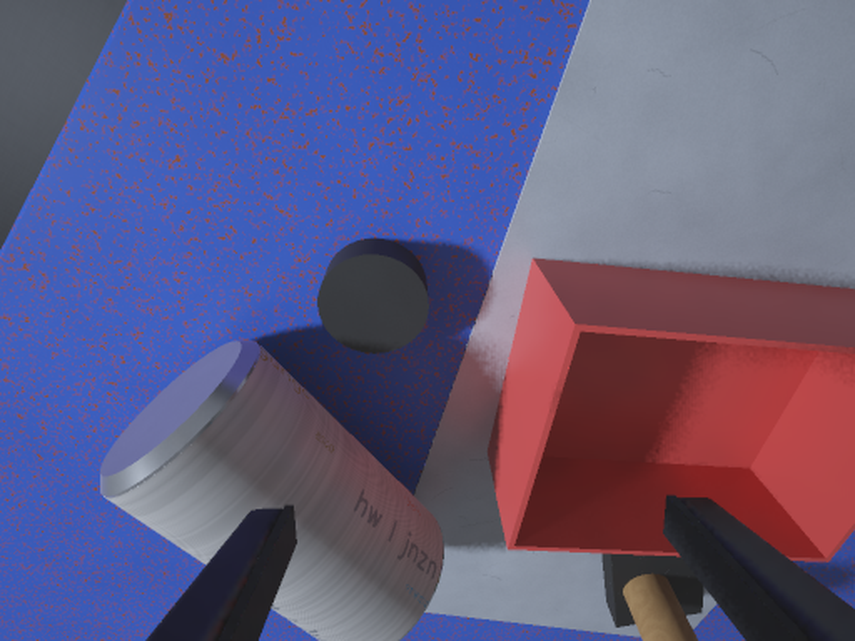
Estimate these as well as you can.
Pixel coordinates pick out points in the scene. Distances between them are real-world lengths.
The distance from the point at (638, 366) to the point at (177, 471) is 17 cm.
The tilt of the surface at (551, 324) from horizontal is 90 degrees.
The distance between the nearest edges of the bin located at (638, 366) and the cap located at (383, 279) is 4 cm.
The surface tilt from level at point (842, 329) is 90 degrees.
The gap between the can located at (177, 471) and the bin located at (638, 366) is 3 cm.
